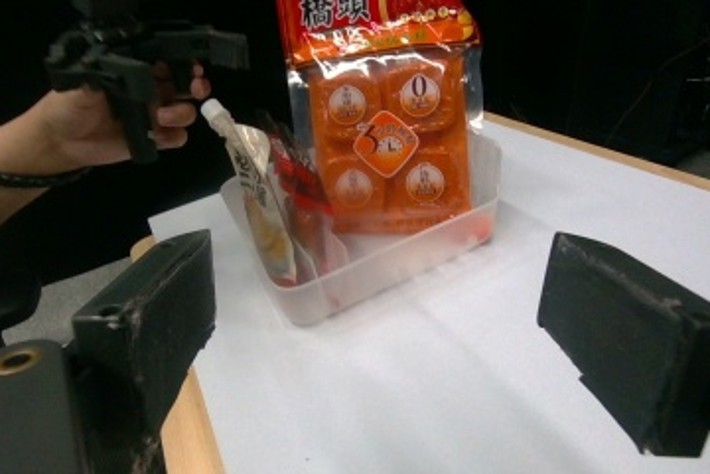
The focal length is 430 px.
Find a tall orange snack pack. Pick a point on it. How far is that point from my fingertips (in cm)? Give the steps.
Where the fingertips would meet: at (368, 261), depth: about 11.2 cm
Tall orange snack pack: at (383, 54), depth: about 39.6 cm
Ahead = object depth - fingertip depth = 39.6 - 11.2 = 28.4 cm
Right of the fingertips: about 3.7 cm
Down from the fingertips: about -17.5 cm
Distance = sqrt(ahead^2 + right^2 + down^2) = sqrt(28.4^2 + 3.7^2 + (-17.5)^2) = 33.6 cm
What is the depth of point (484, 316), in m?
0.339
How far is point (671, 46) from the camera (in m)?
1.241
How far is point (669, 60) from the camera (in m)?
1.255
